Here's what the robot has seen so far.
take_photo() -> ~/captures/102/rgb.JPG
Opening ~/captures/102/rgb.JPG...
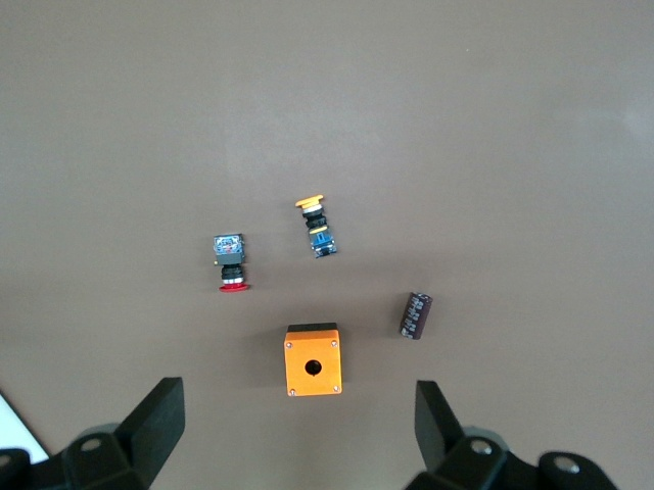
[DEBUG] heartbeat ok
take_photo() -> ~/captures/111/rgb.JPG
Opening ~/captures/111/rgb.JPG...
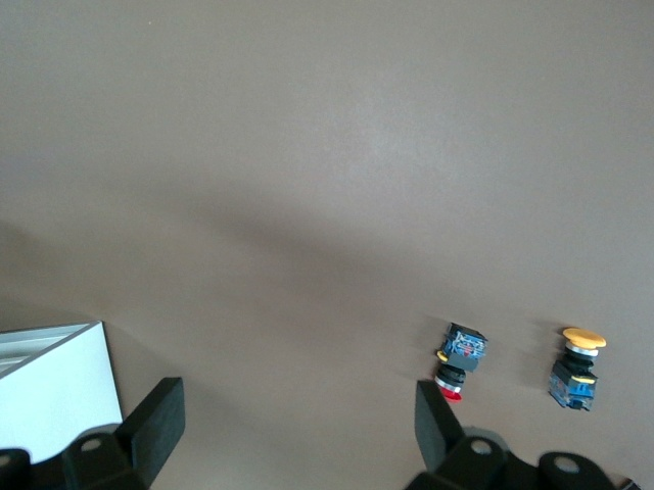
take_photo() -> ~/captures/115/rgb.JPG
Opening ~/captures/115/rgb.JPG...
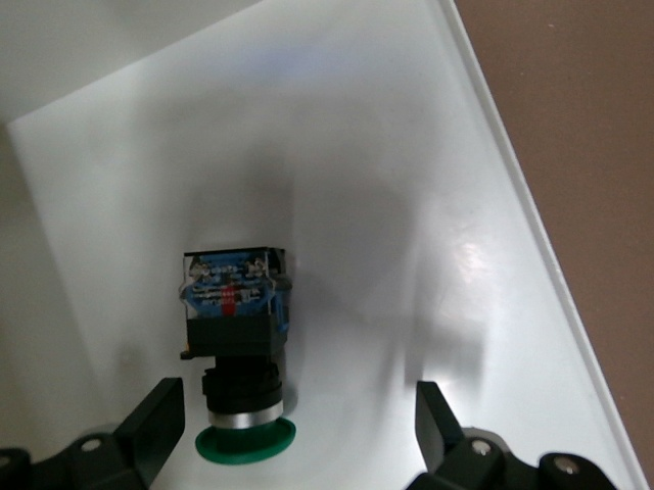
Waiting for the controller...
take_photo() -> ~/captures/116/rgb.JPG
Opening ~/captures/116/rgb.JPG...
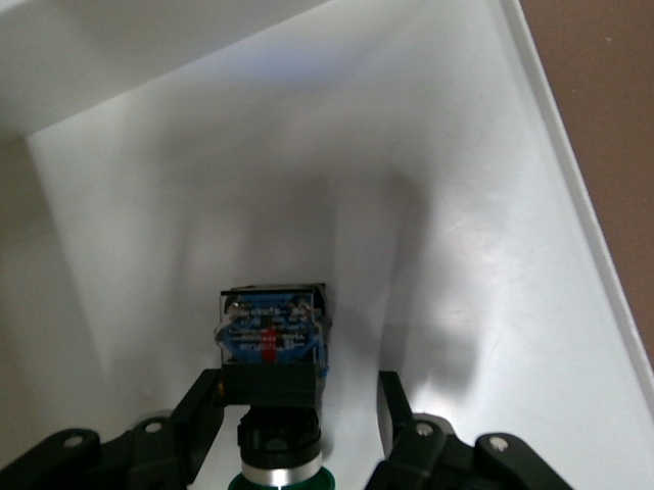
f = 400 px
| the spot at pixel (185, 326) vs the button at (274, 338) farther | The spot at pixel (185, 326). |
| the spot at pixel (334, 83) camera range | 156 mm. |
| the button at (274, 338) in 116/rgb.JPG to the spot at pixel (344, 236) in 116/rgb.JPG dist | 50 mm. |
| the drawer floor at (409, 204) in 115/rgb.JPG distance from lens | 166 mm. |
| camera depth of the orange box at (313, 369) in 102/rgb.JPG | 524 mm. |
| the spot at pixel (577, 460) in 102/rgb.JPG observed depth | 96 mm. |
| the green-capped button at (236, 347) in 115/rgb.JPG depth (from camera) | 145 mm. |
